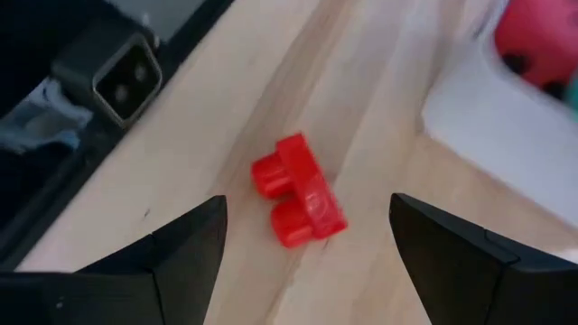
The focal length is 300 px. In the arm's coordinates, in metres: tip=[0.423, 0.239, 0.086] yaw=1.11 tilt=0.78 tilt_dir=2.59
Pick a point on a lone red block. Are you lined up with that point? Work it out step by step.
Lone red block: pixel (298, 203)
Spot straight below the gripper: (296, 238)
Offset right in the image ~ 0.001 m
Offset up in the image ~ 0.018 m
Image right, in the arm's axes = (cos(yaw), sin(yaw)) = (cos(1.11), sin(1.11)) = (0.445, 0.896)
Image up, in the arm's axes = (-sin(yaw), cos(yaw)) = (-0.896, 0.445)
Move = offset right * image right + offset up * image up = 0.001 * (0.445, 0.896) + 0.018 * (-0.896, 0.445) = (-0.016, 0.009) m
New position = tip + move = (0.423, 0.239) + (-0.016, 0.009) = (0.407, 0.248) m
Length of the move = sqrt((-0.016)**2 + 0.009**2) = 0.018 m
Lined up (within 0.02 m)? 0.018 < 0.02, so yes
